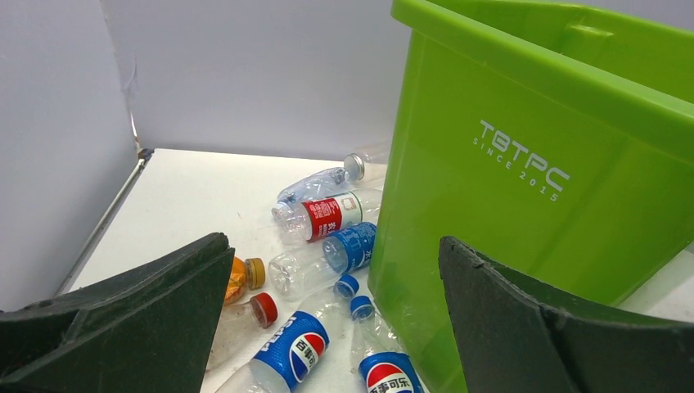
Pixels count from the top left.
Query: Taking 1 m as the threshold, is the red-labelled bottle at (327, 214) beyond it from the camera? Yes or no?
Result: no
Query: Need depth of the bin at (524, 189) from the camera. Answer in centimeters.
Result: That's 23.4 cm.
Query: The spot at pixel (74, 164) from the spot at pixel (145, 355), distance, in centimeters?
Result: approx 56.8 cm
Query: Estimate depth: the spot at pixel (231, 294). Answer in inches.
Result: It's roughly 17.7 in from the lens.
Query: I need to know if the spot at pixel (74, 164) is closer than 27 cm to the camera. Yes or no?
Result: no
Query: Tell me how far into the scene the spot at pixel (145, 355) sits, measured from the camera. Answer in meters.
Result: Around 0.086 m.
